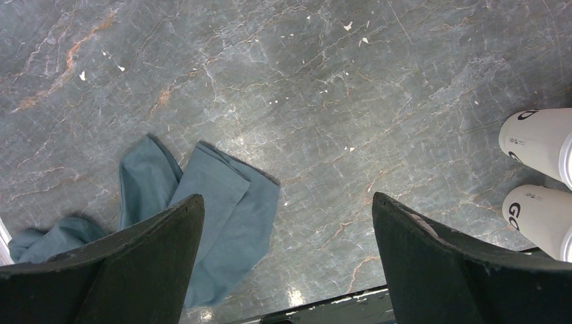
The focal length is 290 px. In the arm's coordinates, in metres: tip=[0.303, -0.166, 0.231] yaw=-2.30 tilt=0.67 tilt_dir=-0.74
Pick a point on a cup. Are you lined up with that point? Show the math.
Cup: pixel (537, 206)
Where the gripper would land if it went straight down: (287, 140)
Gap right in the picture ≈ 0.290 m
Gap up in the picture ≈ -0.074 m
Picture right, in the arm's axes = (cos(yaw), sin(yaw)) = (cos(-2.30), sin(-2.30)) = (-0.666, -0.746)
Picture up, in the arm's axes = (-sin(yaw), cos(yaw)) = (0.746, -0.666)
Move = gap right × picture right + gap up × picture up = 0.290 × (-0.666, -0.746) + (-0.074) × (0.746, -0.666) = (-0.248, -0.167) m
Goal = tip + move = (0.303, -0.166) + (-0.248, -0.167) = (0.055, -0.333) m
Distance to move = √((-0.248)² + (-0.167)²) = 0.299 m
Lined up (within 0.02 m)? 0.299 ≥ 0.02, so no
